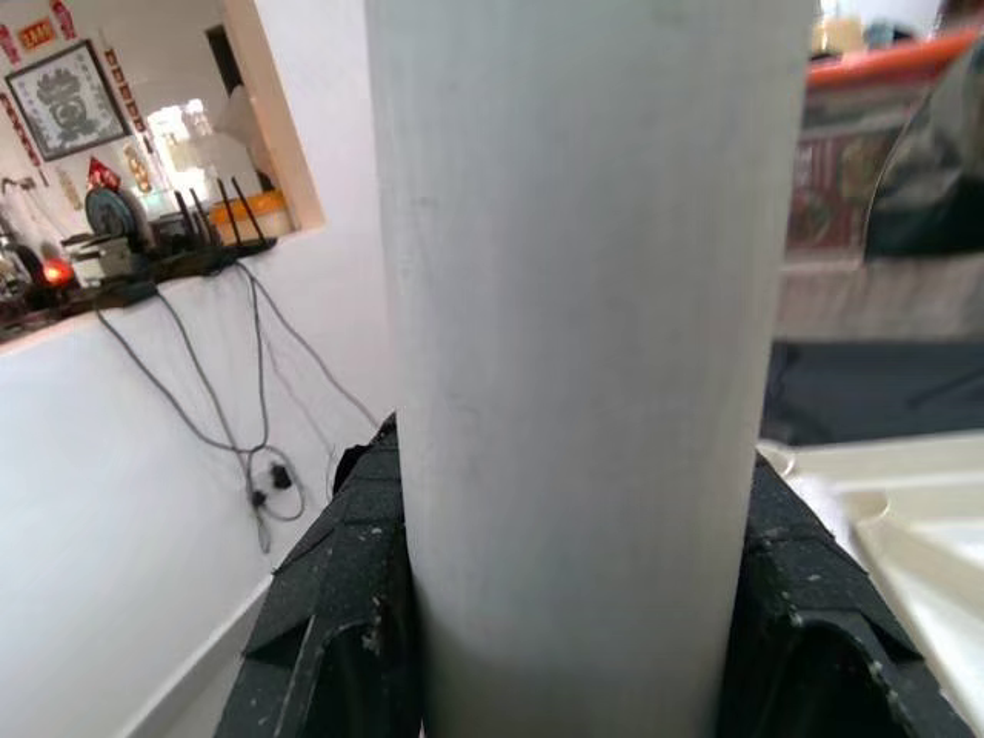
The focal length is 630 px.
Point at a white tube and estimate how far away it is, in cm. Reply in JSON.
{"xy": [586, 154], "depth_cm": 5.0}
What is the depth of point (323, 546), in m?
0.068
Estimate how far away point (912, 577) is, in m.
0.376
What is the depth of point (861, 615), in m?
0.059
